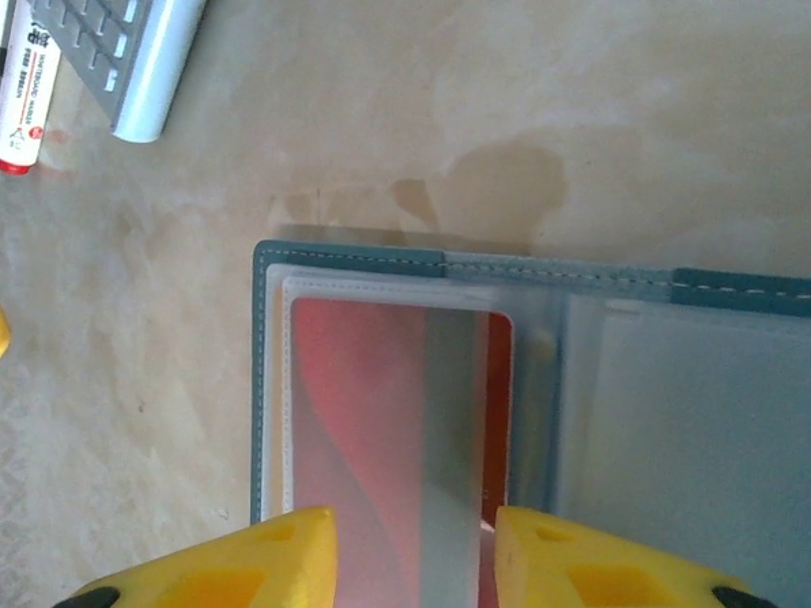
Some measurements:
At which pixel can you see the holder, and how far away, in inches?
(x=268, y=393), 5.6 inches
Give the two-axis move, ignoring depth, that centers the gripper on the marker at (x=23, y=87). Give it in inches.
left: 6.1 inches, up: 2.7 inches
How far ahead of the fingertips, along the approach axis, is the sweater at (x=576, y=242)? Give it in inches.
No sweater in view, so I can't say.
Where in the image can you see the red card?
(x=387, y=407)
